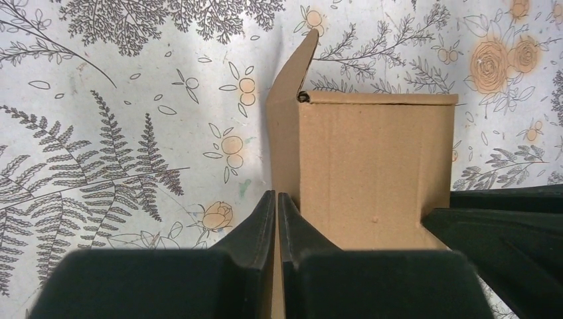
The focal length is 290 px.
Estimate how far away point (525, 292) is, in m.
0.131
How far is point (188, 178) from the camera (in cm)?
16.7
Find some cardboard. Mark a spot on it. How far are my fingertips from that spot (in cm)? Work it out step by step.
Where the fingertips would meet: at (278, 198), depth ≈ 14.9 cm
Cardboard: at (360, 145), depth ≈ 14.0 cm
Ahead = object depth - fingertip depth = 14.0 - 14.9 = -0.9 cm
Right of the fingertips ≈ 4.0 cm
Down from the fingertips ≈ -2.7 cm
Distance = √(ahead² + right² + down²) = √((-0.9)² + 4.0² + (-2.7)²) = 4.9 cm
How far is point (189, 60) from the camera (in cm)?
16.0
